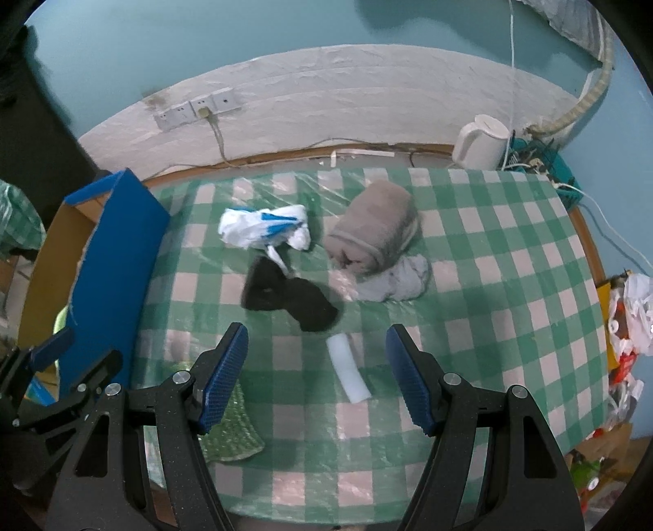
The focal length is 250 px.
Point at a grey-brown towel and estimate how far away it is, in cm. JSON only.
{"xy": [379, 224], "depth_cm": 22.7}
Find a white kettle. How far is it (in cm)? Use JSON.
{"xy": [479, 148], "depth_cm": 57.3}
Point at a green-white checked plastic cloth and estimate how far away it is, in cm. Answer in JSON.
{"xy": [509, 310], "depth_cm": 22.5}
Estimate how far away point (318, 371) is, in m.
0.23
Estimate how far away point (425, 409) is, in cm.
6.5
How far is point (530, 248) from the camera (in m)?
0.24
